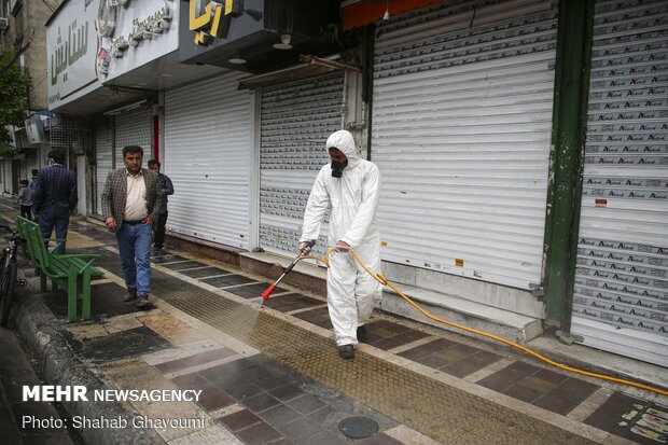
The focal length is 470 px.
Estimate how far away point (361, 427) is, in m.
2.998
